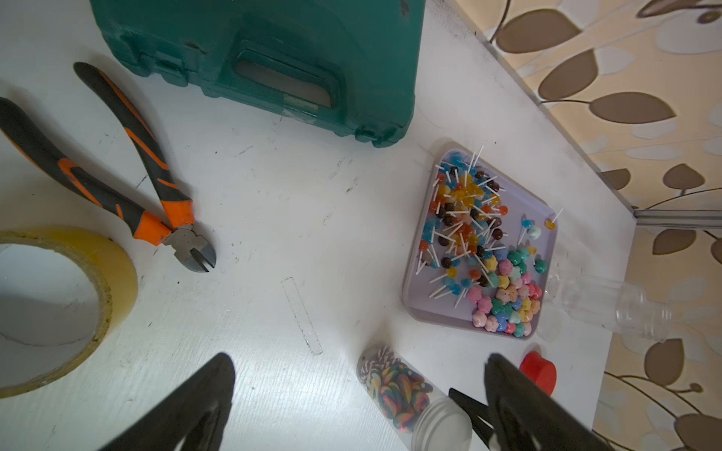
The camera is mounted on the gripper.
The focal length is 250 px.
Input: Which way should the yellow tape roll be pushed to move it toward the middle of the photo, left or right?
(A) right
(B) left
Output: A
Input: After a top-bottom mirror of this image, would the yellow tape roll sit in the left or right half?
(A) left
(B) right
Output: A
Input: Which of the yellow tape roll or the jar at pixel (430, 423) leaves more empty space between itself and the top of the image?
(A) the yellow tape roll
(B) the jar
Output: B
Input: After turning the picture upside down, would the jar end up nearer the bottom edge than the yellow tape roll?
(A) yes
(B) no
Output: B
